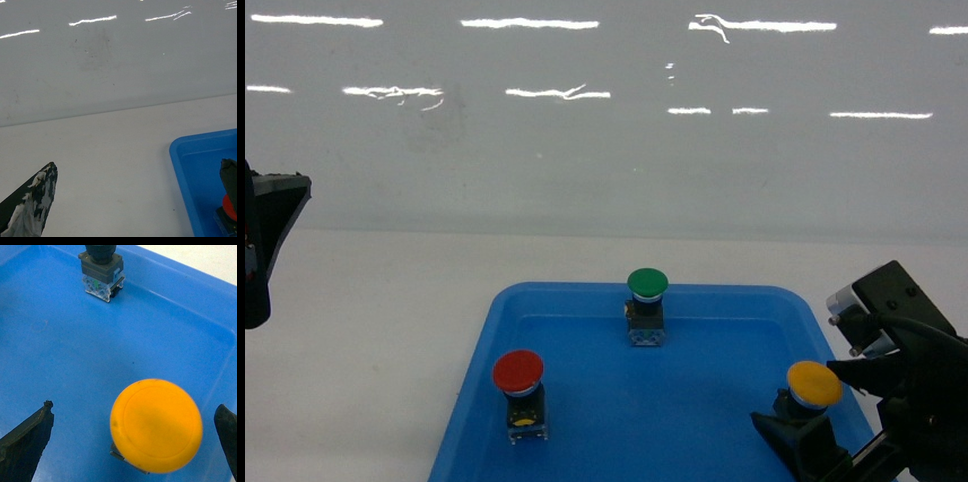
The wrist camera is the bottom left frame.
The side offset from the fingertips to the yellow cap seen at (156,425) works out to 0.3 in to the right.
